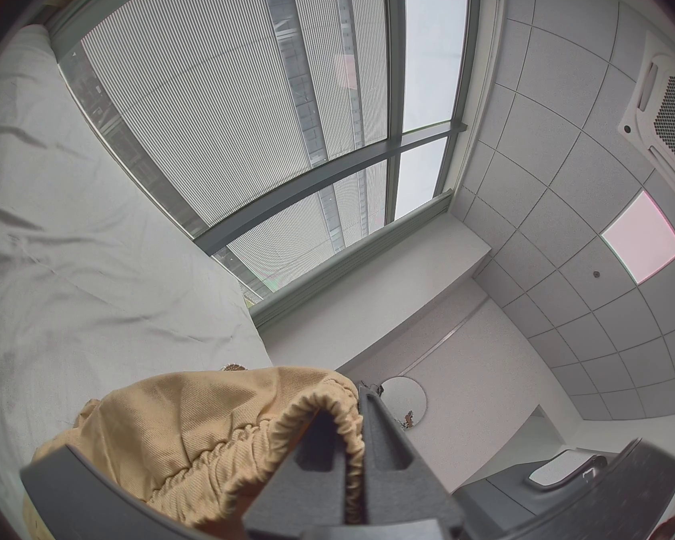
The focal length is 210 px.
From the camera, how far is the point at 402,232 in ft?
7.50

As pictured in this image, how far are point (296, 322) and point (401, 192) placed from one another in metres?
1.74

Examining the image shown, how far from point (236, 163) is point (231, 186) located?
6.08 inches

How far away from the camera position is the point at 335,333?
6.542 feet

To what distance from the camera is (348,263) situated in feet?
6.94

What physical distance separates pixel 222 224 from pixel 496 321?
3.40 meters

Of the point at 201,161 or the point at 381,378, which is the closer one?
the point at 201,161

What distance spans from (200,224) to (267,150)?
2.074 feet

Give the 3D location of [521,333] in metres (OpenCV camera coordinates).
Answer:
(2.676, 0.891, 2.265)

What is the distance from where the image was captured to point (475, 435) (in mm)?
1819

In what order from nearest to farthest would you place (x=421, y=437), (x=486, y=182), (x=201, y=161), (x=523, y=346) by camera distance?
1. (x=201, y=161)
2. (x=486, y=182)
3. (x=421, y=437)
4. (x=523, y=346)

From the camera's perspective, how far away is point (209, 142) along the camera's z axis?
2.984 ft

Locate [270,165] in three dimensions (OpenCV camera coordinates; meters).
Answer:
(-0.429, -0.668, 1.219)

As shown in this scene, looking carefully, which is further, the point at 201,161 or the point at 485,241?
the point at 485,241

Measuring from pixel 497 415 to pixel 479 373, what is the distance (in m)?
0.67

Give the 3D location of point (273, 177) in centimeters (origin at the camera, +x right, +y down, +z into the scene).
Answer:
(-42.7, -61.9, 129.6)

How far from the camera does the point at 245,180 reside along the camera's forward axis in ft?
3.94

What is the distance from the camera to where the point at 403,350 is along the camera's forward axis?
2464mm

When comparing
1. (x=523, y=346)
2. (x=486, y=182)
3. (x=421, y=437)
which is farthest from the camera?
(x=523, y=346)

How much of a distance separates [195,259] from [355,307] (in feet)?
4.93

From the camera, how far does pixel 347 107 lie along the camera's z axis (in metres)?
1.17

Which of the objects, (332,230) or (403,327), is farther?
(403,327)

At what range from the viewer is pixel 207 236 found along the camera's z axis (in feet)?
4.14
